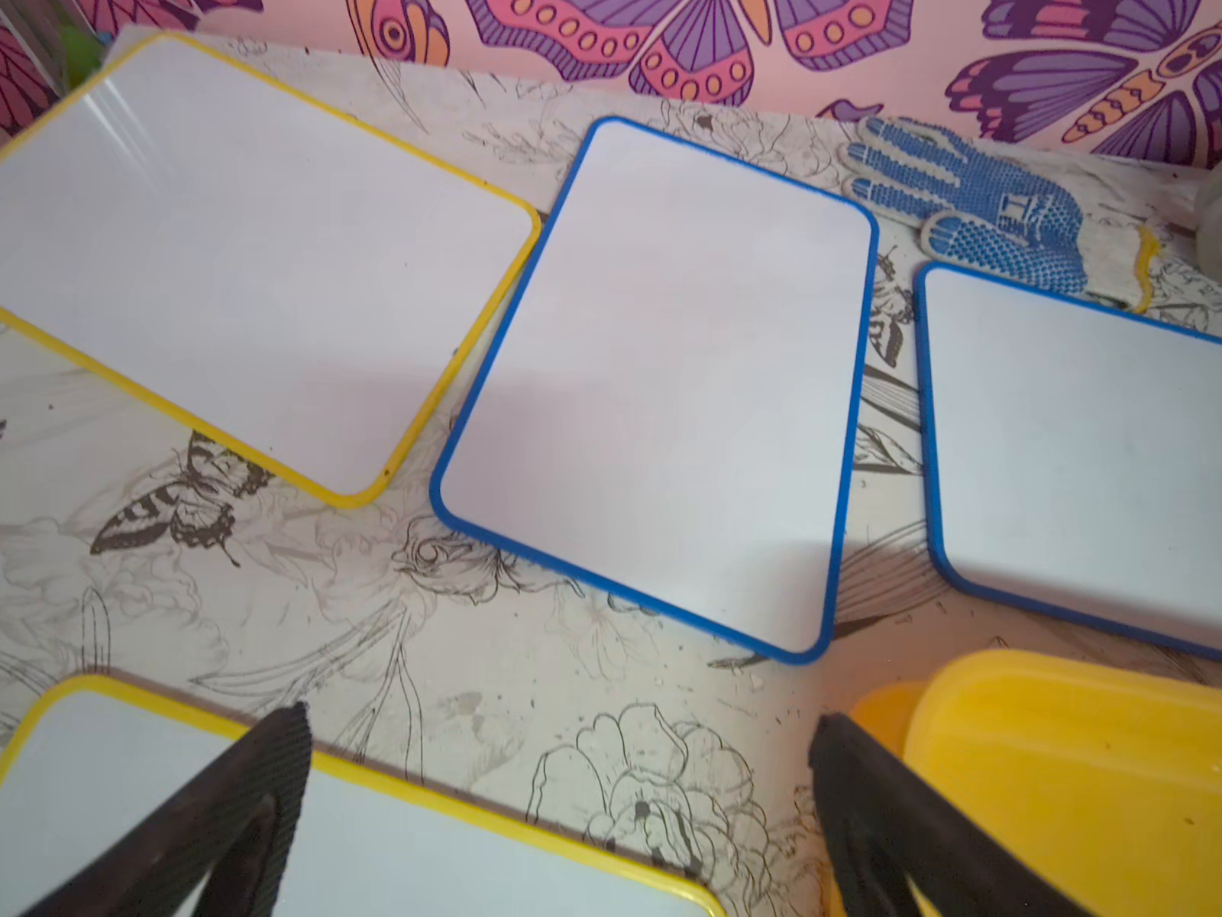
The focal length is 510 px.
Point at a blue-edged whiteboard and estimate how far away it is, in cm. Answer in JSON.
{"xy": [649, 447], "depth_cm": 28.1}
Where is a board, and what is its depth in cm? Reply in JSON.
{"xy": [247, 256], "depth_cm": 29.6}
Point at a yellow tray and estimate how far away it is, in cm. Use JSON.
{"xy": [1143, 785], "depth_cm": 24.1}
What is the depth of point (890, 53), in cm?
36.9
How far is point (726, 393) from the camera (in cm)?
29.9
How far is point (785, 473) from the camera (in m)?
0.284
